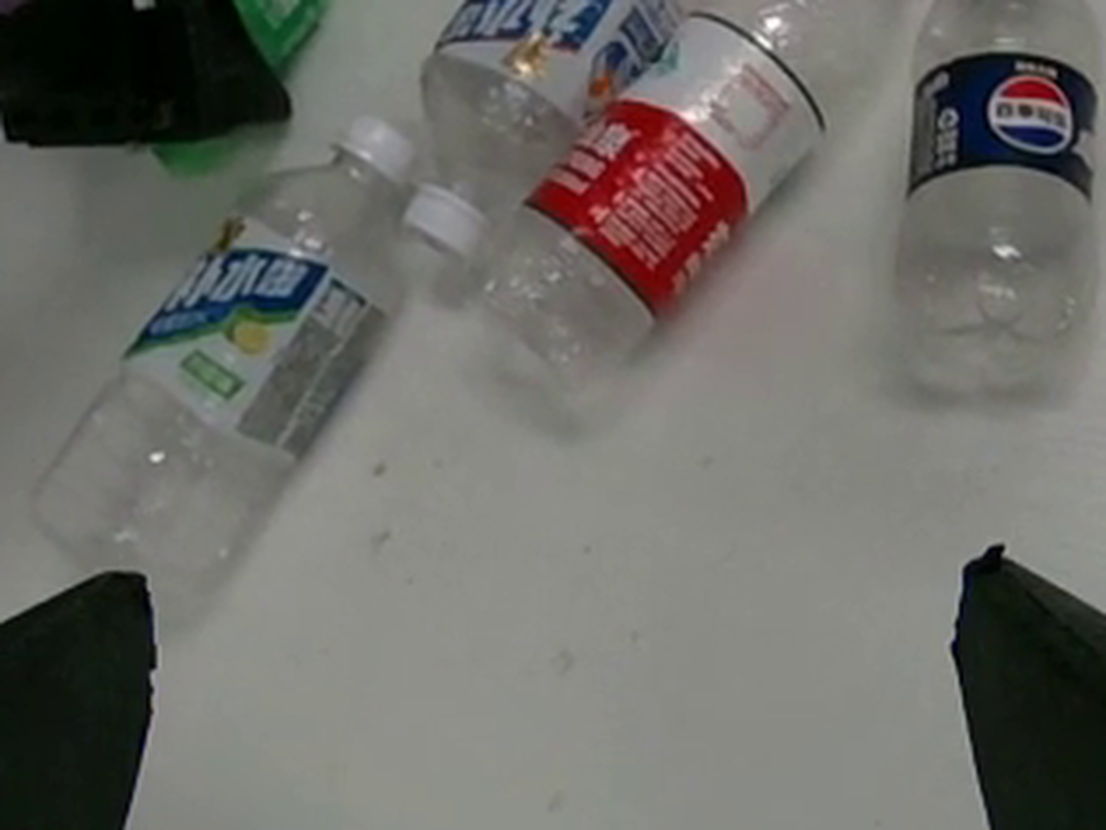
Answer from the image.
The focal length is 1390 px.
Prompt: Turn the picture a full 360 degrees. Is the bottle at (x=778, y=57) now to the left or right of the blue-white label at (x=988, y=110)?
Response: left

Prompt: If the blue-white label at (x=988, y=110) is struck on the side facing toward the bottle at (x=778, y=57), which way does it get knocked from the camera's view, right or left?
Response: right

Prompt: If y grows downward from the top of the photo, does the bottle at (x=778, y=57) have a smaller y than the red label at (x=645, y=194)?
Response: yes

